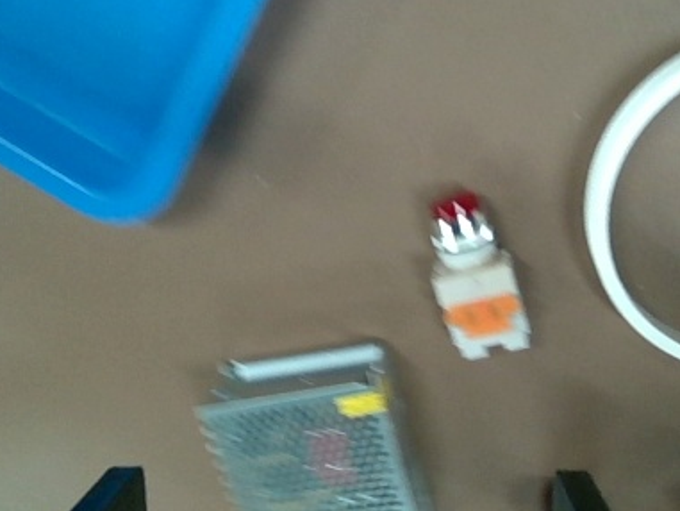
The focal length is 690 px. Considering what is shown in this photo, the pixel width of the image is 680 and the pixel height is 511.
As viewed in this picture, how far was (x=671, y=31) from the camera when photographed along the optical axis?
0.300 meters

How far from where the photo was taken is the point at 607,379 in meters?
0.363

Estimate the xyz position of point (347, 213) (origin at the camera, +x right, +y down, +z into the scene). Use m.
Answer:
(0.004, -0.022, 0.360)

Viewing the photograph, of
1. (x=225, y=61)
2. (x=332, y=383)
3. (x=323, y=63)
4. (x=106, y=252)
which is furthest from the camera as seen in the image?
(x=106, y=252)

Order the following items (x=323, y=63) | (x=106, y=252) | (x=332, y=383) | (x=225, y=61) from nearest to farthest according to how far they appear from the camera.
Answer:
(x=225, y=61) < (x=323, y=63) < (x=332, y=383) < (x=106, y=252)

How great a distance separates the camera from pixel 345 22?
32.7 cm

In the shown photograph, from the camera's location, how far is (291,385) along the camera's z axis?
37.0 centimetres

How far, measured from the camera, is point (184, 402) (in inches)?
16.56

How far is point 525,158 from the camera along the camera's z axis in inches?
13.09

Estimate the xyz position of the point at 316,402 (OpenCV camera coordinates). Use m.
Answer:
(-0.011, 0.075, 0.358)

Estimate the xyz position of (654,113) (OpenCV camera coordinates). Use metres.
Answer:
(0.148, -0.067, 0.313)

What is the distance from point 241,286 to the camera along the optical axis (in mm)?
387

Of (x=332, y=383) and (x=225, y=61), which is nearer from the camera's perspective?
(x=225, y=61)

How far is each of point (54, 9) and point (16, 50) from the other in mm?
31

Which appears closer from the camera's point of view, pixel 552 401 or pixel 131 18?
pixel 131 18

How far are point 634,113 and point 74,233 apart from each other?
29.9cm

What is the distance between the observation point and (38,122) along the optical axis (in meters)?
0.365

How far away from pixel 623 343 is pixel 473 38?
176mm

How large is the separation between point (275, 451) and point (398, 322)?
9.5 cm

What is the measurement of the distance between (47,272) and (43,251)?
0.043ft

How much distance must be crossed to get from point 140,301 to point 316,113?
0.151 m

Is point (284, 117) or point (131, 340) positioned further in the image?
point (131, 340)

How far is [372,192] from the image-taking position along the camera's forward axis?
354mm
